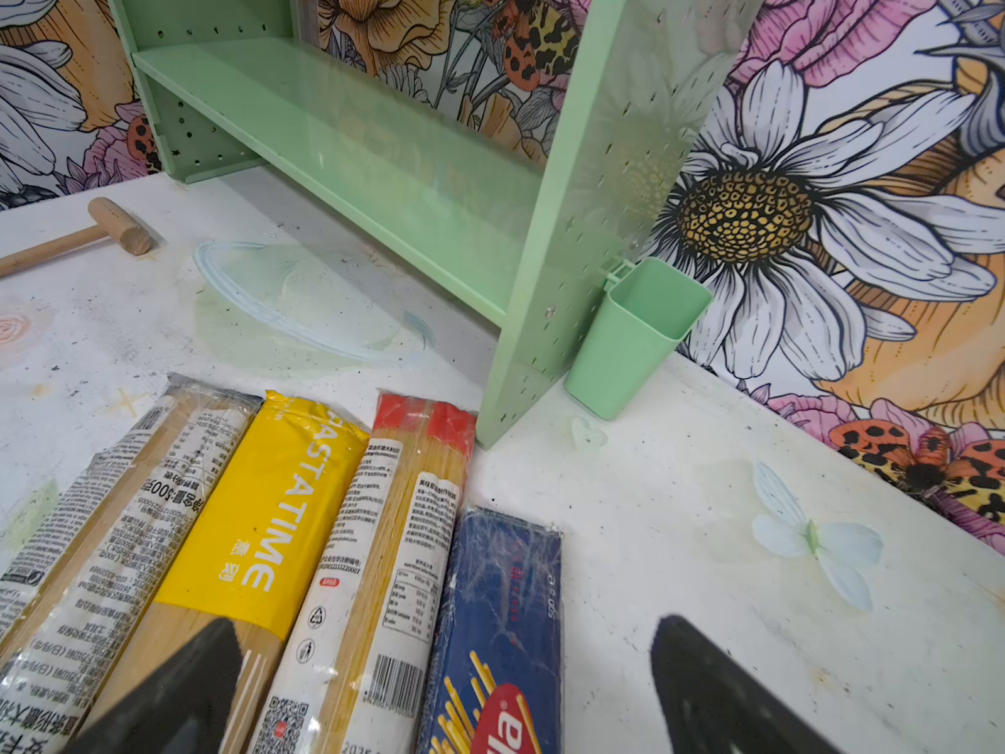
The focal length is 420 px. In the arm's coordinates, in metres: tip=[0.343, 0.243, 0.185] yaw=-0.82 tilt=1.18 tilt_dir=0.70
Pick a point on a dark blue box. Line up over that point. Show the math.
Dark blue box: at (497, 588)
Where the gripper would land: (403, 718)
Error right in the picture ≈ 0.050 m
Error up in the picture ≈ 0.056 m
Picture right, in the arm's axes = (cos(yaw), sin(yaw)) = (cos(-0.82), sin(-0.82)) = (0.682, -0.731)
Picture up, in the arm's axes = (-sin(yaw), cos(yaw)) = (0.731, 0.682)
Move = error right × picture right + error up × picture up = 0.050 × (0.682, -0.731) + 0.056 × (0.731, 0.682) = (0.075, 0.002) m
Target = tip + move = (0.343, 0.243) + (0.075, 0.002) = (0.418, 0.245) m
Length of the move = √(0.075² + 0.002²) = 0.075 m
Lined up to begin with (within 0.02 m)? 0.075 ≥ 0.02, so no
